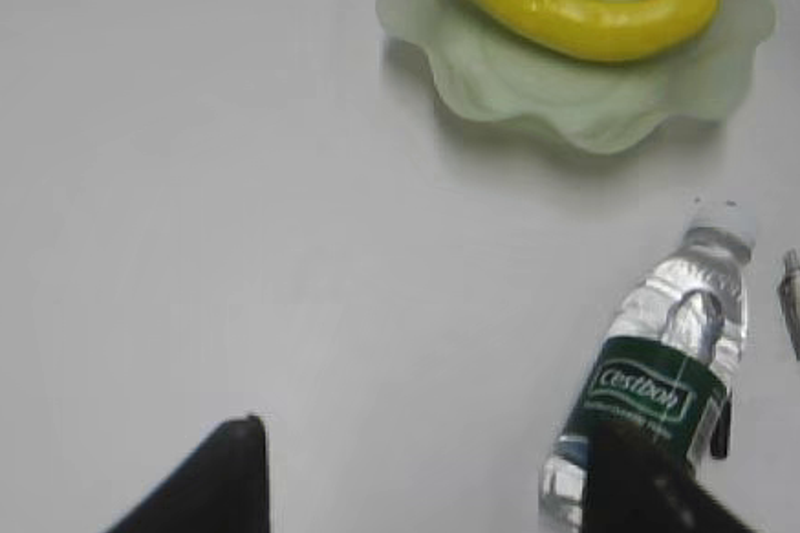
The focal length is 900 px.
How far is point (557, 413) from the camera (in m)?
0.438
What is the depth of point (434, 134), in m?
0.505
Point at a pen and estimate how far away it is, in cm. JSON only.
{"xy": [797, 297], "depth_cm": 46.6}
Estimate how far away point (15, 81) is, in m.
0.502
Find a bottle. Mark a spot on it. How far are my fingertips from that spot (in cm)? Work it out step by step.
Where the fingertips would meet: at (425, 506), depth ≈ 12.0 cm
Bottle: at (670, 352), depth ≈ 39.6 cm
Forward = object depth - fingertip depth = 39.6 - 12.0 = 27.6 cm
Right of the fingertips ≈ 11.4 cm
Down from the fingertips ≈ 1.4 cm
Distance = √(forward² + right² + down²) = √(27.6² + 11.4² + 1.4²) = 29.9 cm
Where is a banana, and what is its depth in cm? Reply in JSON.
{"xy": [590, 28], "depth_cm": 50.4}
